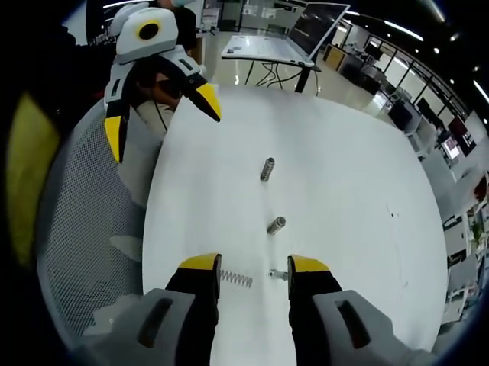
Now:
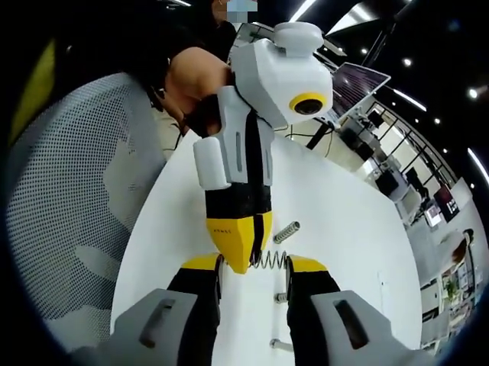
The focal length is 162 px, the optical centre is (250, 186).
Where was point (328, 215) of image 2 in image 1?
[319, 149]
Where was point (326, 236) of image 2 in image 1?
[318, 169]
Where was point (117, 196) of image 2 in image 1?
[130, 181]
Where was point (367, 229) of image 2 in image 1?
[369, 160]
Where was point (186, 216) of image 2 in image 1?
[184, 178]
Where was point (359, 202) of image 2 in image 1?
[358, 133]
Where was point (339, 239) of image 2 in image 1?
[334, 170]
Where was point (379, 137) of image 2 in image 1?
[383, 69]
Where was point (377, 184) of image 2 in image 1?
[390, 116]
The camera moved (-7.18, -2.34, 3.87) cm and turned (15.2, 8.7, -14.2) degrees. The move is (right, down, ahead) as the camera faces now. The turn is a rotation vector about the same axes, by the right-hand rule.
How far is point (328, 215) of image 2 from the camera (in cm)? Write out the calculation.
Same point in image 1: (319, 149)
Lens distortion: too large to triangulate
Estimated depth ≈ 36.1 cm
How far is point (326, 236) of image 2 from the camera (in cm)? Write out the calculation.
Same point in image 1: (318, 169)
Lens distortion: too large to triangulate
Estimated depth ≈ 31.3 cm
